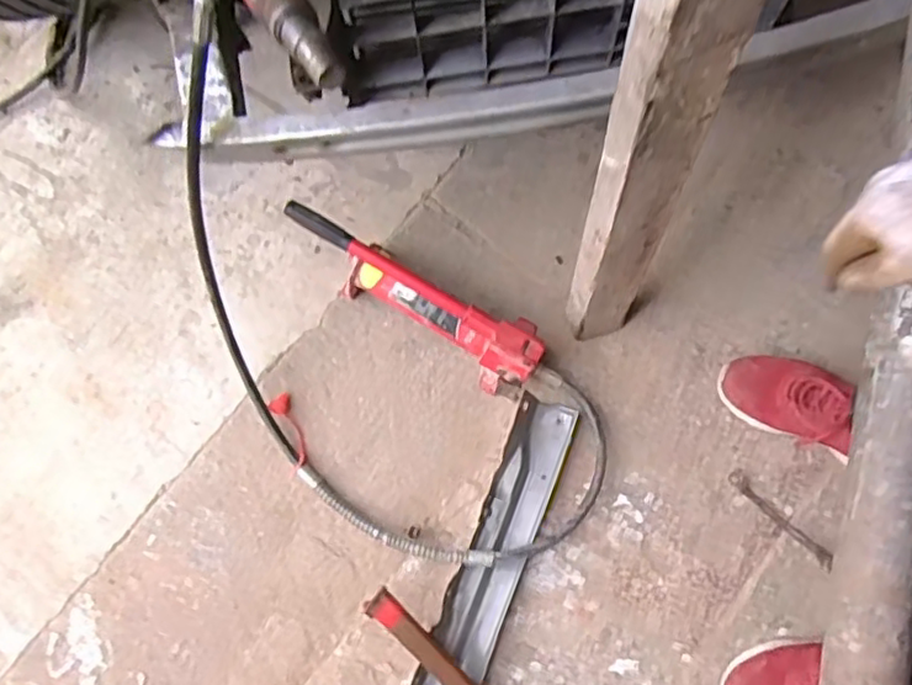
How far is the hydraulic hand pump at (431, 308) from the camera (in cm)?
98.1
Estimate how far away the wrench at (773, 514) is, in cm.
98.1
